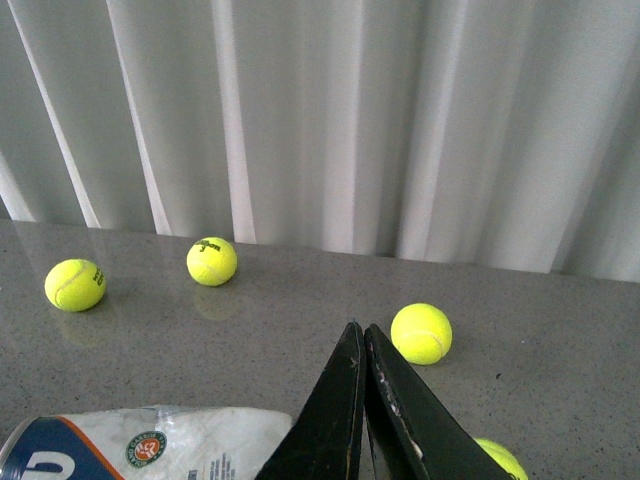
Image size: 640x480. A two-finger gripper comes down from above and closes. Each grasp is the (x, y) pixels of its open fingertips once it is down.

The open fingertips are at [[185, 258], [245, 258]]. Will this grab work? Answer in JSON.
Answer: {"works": true}

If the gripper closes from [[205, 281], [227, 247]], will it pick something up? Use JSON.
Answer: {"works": true}

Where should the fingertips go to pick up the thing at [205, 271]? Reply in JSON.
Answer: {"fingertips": [[181, 263], [242, 262]]}

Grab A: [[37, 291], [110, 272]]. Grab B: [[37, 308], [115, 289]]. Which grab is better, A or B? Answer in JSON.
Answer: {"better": "A", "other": "slips"}

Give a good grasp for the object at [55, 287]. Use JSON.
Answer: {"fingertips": [[43, 288], [108, 284]]}

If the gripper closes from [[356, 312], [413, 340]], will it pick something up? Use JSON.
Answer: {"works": false, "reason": "finger_hits_object"}

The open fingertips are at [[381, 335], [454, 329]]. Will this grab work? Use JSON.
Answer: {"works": true}

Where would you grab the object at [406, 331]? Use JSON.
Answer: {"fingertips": [[384, 331], [457, 341]]}

